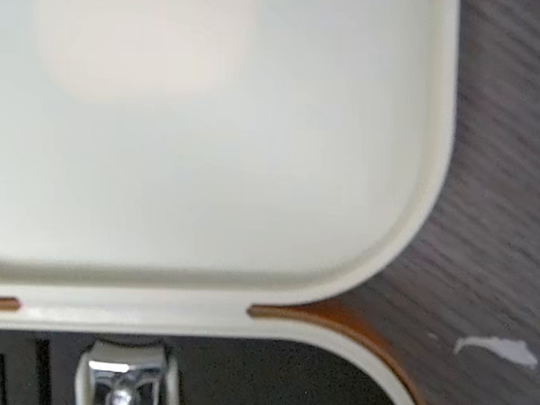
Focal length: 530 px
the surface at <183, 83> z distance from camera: 9.9 centimetres
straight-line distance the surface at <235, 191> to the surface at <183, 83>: 2.1 centimetres
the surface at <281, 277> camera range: 10.2 centimetres
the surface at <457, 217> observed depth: 10.2 centimetres
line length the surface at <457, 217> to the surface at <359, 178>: 2.0 centimetres
